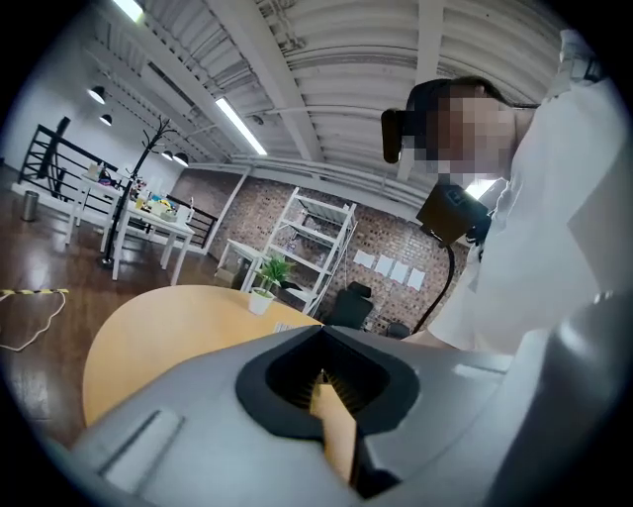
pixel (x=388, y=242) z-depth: 8.1 feet
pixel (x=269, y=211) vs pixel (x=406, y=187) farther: pixel (x=269, y=211)
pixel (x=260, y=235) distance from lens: 10.4 feet
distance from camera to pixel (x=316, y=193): 9.9 feet
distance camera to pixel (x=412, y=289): 7.2 feet
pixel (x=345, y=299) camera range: 6.9 feet
